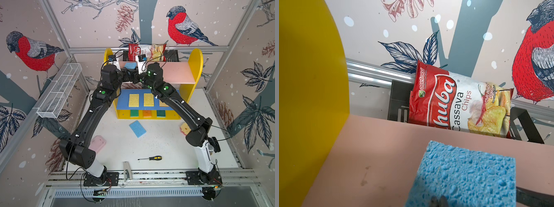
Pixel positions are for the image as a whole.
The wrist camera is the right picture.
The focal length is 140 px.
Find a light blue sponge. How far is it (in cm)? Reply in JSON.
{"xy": [467, 182], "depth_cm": 10.5}
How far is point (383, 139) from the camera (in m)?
0.169
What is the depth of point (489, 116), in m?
0.339
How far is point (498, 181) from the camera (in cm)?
10.4
